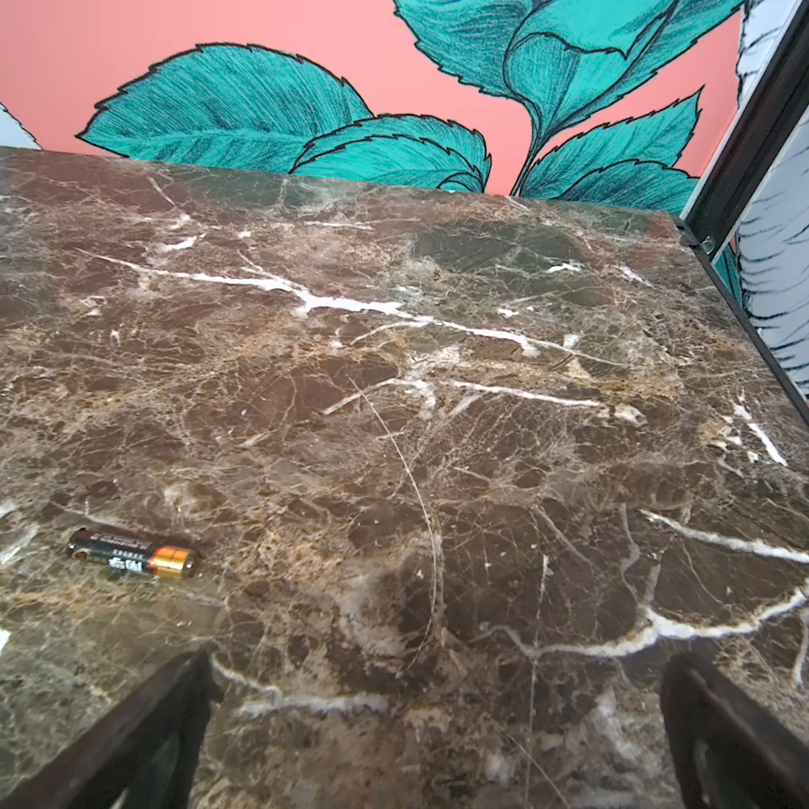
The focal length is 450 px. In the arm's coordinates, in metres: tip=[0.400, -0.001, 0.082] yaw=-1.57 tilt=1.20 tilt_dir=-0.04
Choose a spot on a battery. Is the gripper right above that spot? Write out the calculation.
Battery: pixel (144, 557)
Where the gripper would land: (406, 741)
Gap right in the image ≈ -0.097 m
Gap up in the image ≈ 0.049 m
Image right, in the arm's axes = (cos(yaw), sin(yaw)) = (cos(-1.57), sin(-1.57)) = (0.001, -1.000)
Image up, in the arm's axes = (-sin(yaw), cos(yaw)) = (1.000, 0.001)
Move = gap right × image right + gap up × image up = -0.097 × (0.001, -1.000) + 0.049 × (1.000, 0.001) = (0.049, 0.097) m
New position = tip + move = (0.400, -0.001) + (0.049, 0.097) = (0.449, 0.096) m
Distance to move = √(0.049² + 0.097²) = 0.109 m
Lined up (within 0.02 m)? 0.109 ≥ 0.02, so no
